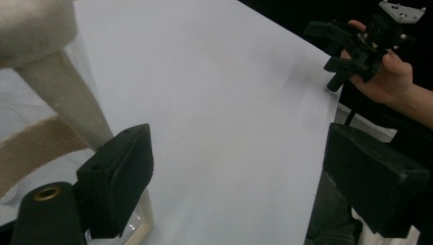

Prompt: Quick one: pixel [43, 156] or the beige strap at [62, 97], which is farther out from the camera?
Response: pixel [43, 156]

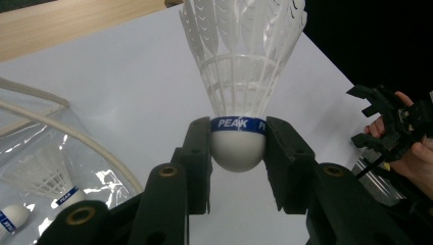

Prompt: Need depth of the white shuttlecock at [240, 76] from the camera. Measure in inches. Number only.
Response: 3.6

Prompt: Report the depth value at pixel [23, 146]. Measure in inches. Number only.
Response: 10.9

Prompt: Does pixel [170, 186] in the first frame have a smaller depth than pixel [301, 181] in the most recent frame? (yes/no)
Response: no

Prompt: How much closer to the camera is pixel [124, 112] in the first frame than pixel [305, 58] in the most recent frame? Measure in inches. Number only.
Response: 10.0

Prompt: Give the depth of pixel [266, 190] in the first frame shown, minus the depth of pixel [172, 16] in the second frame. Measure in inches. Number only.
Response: -6.2

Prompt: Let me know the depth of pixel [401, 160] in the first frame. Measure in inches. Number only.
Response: 2.6

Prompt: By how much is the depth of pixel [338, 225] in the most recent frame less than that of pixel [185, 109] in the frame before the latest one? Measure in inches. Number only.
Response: 10.4

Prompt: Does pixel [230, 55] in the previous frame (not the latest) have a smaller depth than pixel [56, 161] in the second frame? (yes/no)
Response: no

